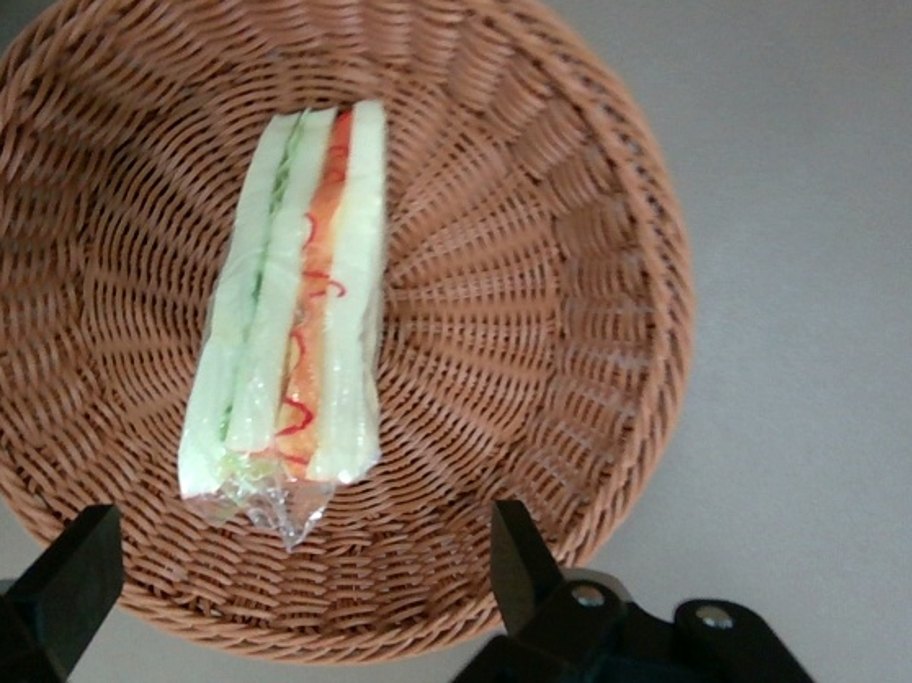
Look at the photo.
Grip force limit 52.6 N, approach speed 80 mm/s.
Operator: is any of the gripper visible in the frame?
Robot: Yes, its black jaws show along the bottom edge.
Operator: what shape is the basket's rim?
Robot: Round
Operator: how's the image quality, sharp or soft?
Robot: It's a bit soft and grainy, but the main things are still easy to make out.
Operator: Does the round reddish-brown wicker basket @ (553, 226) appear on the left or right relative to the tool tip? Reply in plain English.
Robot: Horizontally, the round reddish-brown wicker basket @ (553, 226) is offset from the gripper to the right.
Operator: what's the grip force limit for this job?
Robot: 52.6 N
